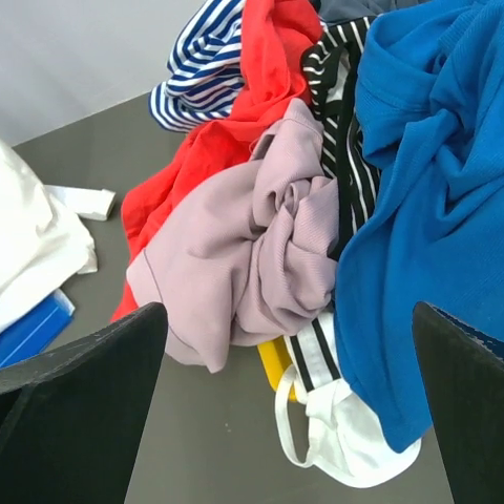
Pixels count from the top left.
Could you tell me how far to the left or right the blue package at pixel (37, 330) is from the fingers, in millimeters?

left by 260mm

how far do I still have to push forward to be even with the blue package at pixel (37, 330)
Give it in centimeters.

about 13cm

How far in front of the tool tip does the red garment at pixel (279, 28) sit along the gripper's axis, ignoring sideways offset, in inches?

about 9in

